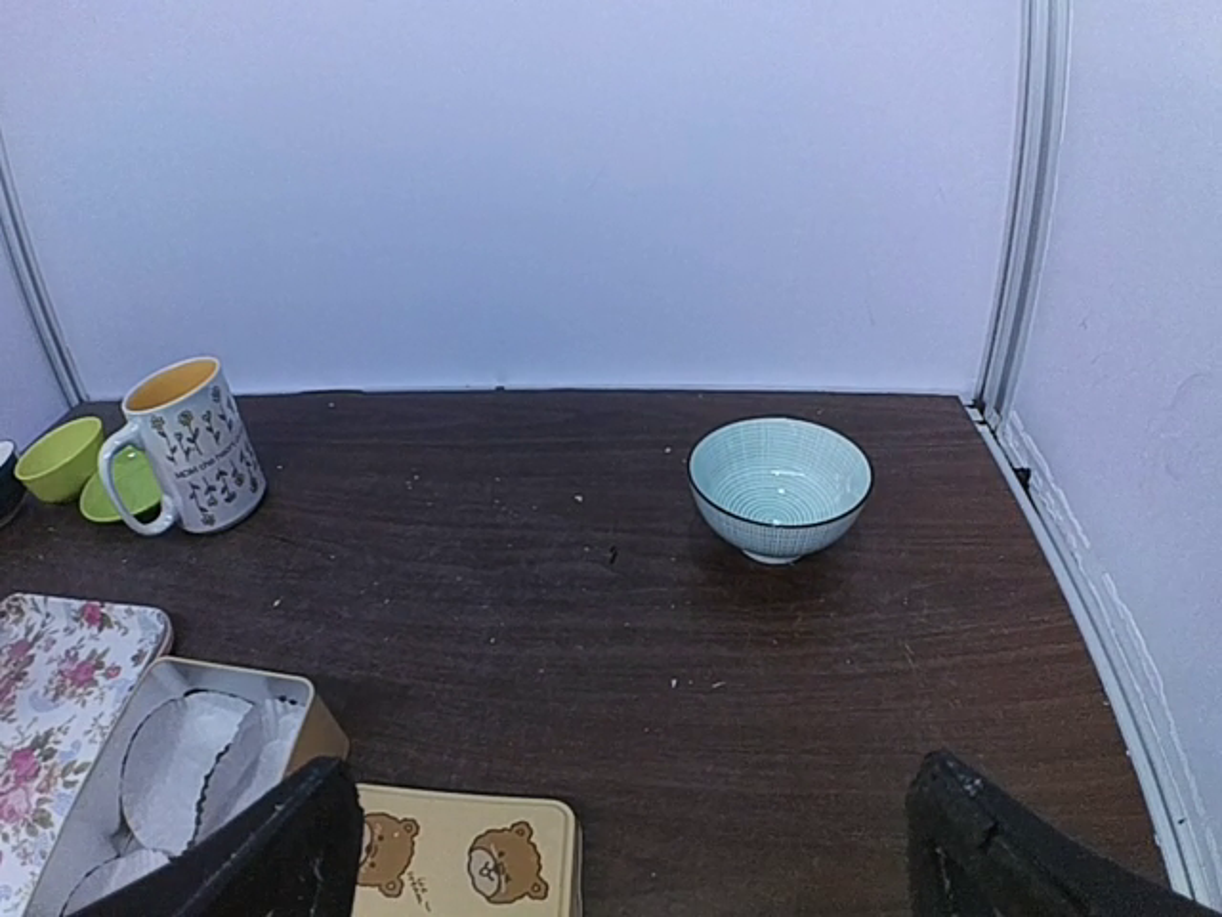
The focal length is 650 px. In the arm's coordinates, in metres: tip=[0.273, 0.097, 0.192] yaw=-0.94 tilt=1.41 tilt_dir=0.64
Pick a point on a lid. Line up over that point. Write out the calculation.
Lid: pixel (443, 854)
Where the gripper would land: below the picture
Offset right in the picture ≈ -0.092 m
Offset up in the picture ≈ 0.057 m
Picture right, in the arm's axes = (cos(yaw), sin(yaw)) = (cos(-0.94), sin(-0.94)) = (0.590, -0.808)
Picture up, in the arm's axes = (-sin(yaw), cos(yaw)) = (0.808, 0.590)
Move = offset right * picture right + offset up * picture up = -0.092 * (0.590, -0.808) + 0.057 * (0.808, 0.590) = (-0.008, 0.108) m
Goal = tip + move = (0.273, 0.097) + (-0.008, 0.108) = (0.265, 0.205) m
Distance to move = sqrt((-0.008)^2 + 0.108^2) = 0.108 m
Lined up to begin with (within 0.02 m)? 0.108 >= 0.02, so no
